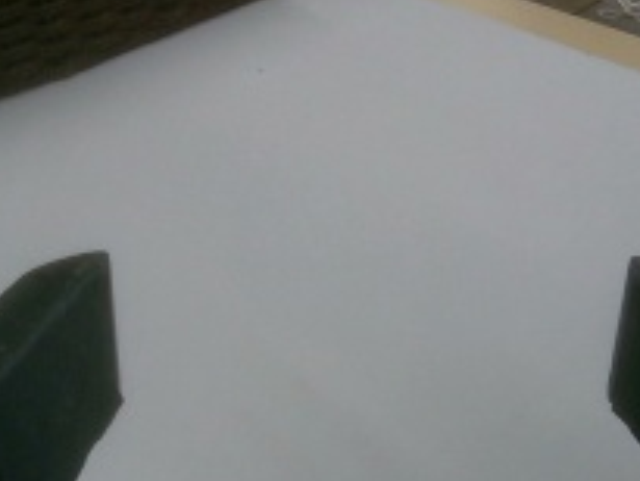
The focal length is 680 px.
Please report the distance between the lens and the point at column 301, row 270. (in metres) 0.277 m
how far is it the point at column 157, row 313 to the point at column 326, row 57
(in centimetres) 22.4 cm
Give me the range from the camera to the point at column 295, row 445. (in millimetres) 217 mm
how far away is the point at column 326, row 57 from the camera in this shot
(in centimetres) 42.0 cm
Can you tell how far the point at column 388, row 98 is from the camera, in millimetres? 383 mm
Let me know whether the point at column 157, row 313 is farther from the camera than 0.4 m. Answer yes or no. no
